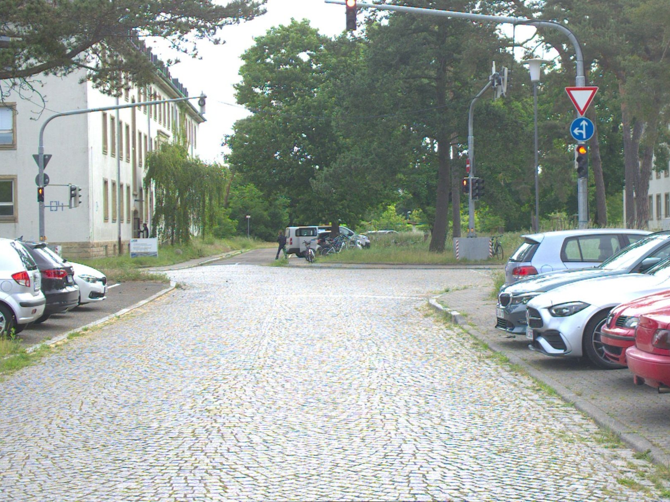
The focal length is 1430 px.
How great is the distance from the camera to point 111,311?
92.5 ft

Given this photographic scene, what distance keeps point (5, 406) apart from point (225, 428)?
3019 millimetres

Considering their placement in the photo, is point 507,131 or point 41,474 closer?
point 41,474

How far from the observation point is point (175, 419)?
1147cm

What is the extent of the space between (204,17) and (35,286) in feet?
70.5

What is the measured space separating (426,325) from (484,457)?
13.3 metres

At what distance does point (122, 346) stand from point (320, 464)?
10.3 metres

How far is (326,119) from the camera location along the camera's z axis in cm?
7477

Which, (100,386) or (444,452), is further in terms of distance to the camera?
(100,386)

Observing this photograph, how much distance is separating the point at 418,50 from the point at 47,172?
771 inches

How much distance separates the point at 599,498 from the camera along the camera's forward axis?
8.43 m

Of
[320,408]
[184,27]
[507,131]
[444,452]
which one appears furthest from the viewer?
[507,131]

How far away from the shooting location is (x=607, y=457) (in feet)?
33.2

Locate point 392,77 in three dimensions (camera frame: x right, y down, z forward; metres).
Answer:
(2.54, -7.61, 63.20)

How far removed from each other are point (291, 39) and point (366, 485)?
233ft

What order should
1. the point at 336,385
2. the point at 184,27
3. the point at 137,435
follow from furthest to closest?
the point at 184,27 → the point at 336,385 → the point at 137,435

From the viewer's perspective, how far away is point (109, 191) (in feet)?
233

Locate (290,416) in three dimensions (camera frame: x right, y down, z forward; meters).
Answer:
(-0.36, 1.34, 11.70)

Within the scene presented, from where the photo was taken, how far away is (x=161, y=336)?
817 inches

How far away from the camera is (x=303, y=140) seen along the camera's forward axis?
75.1 meters

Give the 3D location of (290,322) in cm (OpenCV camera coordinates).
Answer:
(-72, 115, 2335)

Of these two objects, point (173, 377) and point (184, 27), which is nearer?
point (173, 377)

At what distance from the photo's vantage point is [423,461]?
9.45m
